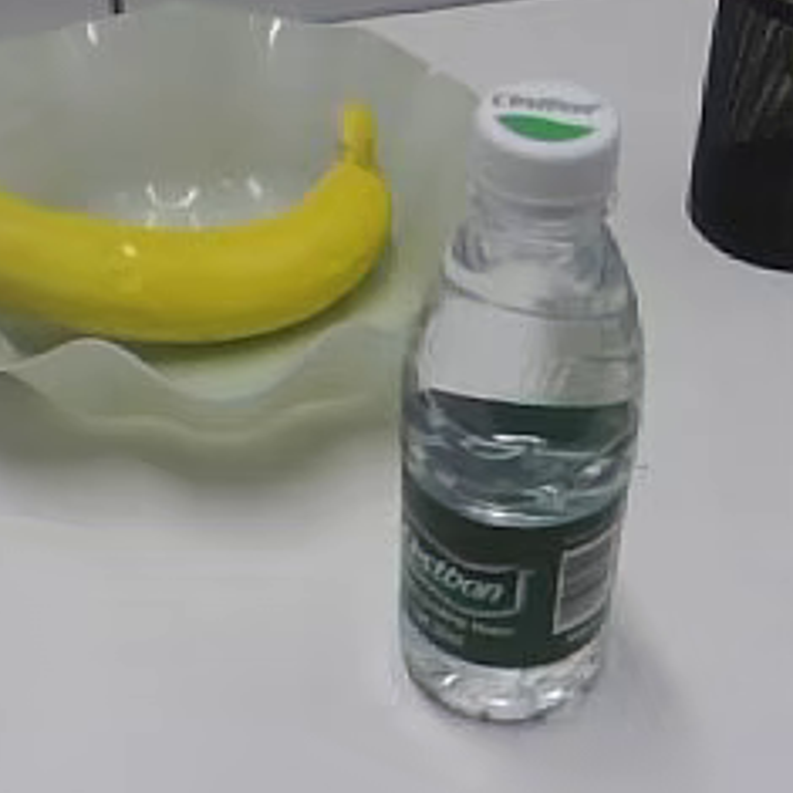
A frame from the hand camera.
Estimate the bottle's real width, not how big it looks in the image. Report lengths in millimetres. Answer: approx. 54 mm
